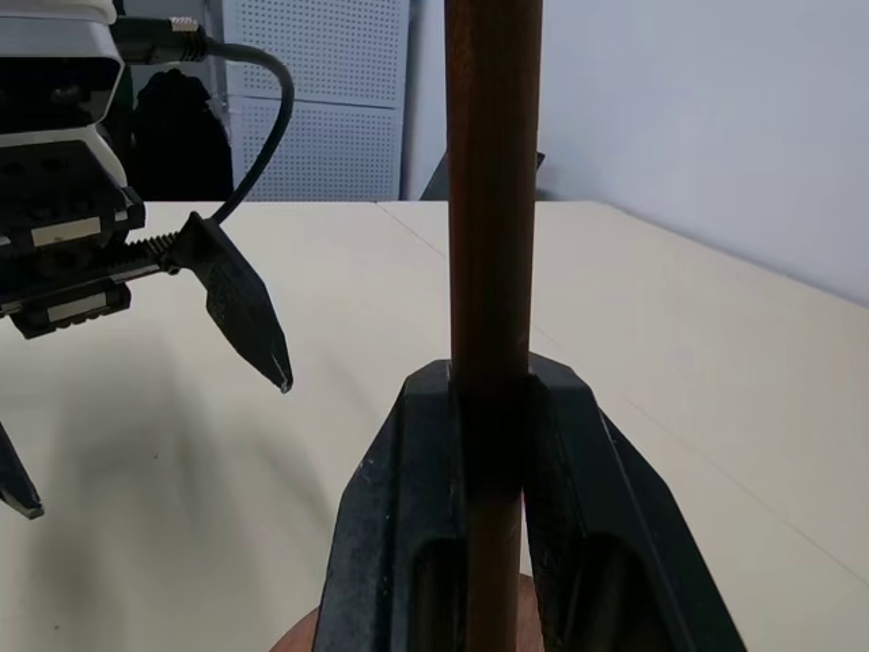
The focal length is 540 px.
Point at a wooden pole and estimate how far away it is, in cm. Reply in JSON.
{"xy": [493, 34], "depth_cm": 6.5}
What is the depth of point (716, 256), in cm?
64.4
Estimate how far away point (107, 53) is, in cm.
14.8
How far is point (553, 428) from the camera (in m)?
0.071
